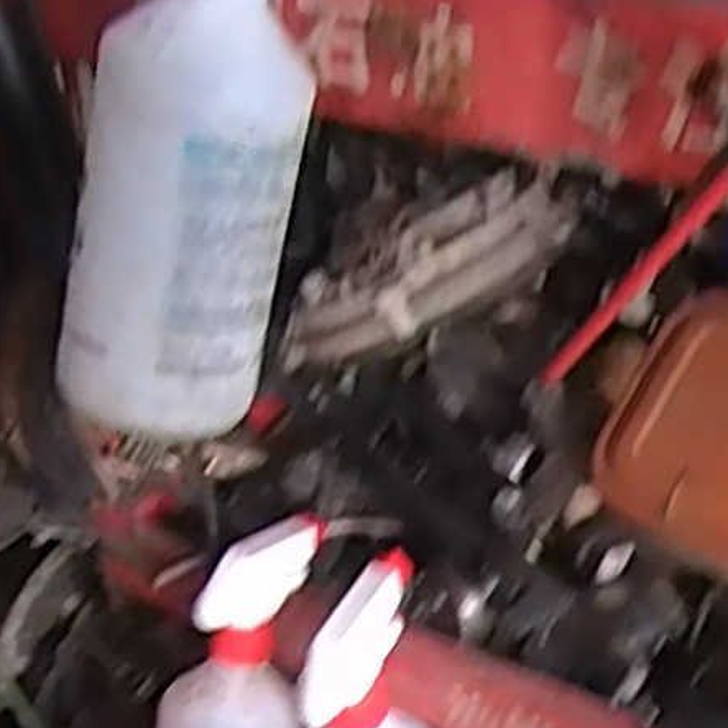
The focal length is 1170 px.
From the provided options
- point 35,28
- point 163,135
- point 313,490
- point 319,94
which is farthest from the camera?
point 313,490

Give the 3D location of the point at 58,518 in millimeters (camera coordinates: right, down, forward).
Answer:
(-169, 85, 645)

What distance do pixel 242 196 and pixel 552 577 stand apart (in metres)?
0.26

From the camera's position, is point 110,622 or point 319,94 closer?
point 319,94

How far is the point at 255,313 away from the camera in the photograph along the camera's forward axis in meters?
0.41

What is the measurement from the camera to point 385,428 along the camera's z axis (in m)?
0.70

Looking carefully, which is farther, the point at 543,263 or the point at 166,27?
the point at 543,263

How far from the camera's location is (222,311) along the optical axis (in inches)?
15.50

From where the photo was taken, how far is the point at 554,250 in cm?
64.8

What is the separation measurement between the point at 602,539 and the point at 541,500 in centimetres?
4.1

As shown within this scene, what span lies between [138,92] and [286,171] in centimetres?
5.5

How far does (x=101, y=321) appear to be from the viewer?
0.39 metres

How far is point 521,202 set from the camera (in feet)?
2.16

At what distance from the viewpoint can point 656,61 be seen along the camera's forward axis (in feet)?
1.12

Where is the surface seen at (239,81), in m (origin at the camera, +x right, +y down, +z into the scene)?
(-0.039, -0.089, 0.371)

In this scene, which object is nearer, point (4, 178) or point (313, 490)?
point (4, 178)

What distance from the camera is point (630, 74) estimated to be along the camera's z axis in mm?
352

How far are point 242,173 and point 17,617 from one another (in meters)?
0.40

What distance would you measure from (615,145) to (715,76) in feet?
0.13

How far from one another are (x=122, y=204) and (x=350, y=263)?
0.31m

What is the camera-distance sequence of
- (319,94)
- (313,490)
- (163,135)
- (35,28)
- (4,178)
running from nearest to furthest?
(163,135) < (319,94) < (35,28) < (4,178) < (313,490)

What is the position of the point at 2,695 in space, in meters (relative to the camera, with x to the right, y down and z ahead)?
(-0.212, 0.194, 0.680)

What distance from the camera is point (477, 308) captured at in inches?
25.63
